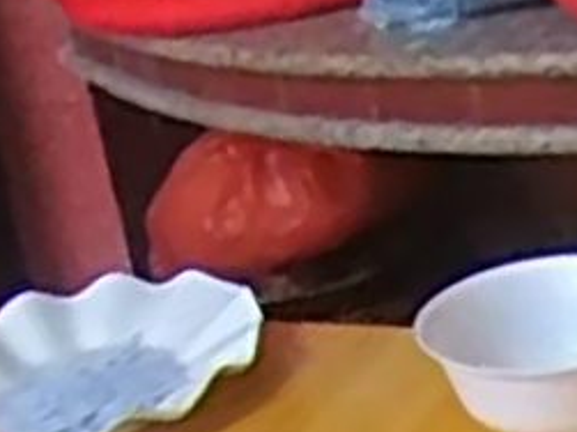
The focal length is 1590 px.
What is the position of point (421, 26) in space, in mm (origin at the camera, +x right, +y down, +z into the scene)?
(85, -121, 1008)

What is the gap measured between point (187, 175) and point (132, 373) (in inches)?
20.32

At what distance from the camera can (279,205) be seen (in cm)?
125.8

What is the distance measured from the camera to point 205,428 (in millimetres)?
726

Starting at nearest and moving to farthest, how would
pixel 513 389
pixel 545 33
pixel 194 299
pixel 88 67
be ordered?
pixel 513 389
pixel 194 299
pixel 545 33
pixel 88 67

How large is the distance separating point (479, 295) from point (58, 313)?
26.0cm

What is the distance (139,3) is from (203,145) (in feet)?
0.77

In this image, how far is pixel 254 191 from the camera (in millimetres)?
1249

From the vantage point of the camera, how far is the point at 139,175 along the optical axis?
4.590 ft

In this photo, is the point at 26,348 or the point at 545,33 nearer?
the point at 26,348

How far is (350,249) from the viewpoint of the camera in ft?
4.22

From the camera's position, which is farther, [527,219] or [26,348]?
[527,219]

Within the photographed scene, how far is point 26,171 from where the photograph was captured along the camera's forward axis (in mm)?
1488

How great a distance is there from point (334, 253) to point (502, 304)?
0.59 metres

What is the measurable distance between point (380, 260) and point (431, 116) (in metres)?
0.36

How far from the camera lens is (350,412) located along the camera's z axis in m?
0.73

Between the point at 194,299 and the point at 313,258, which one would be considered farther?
the point at 313,258

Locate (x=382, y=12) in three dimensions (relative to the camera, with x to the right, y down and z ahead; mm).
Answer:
(61, -131, 1019)

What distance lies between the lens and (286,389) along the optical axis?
75.8 centimetres

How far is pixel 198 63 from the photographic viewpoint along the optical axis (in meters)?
1.08

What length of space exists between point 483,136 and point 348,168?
351mm

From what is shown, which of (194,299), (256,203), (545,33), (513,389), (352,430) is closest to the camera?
(513,389)

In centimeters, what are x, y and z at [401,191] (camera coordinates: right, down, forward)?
(9.2, -2.0, 129.9)
